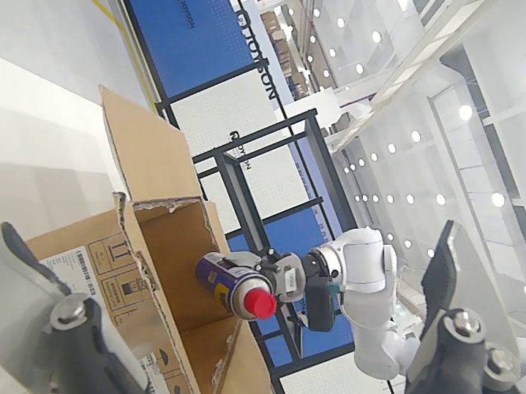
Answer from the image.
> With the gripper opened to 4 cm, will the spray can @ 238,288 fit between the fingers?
no
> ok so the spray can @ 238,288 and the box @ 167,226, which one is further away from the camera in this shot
the box
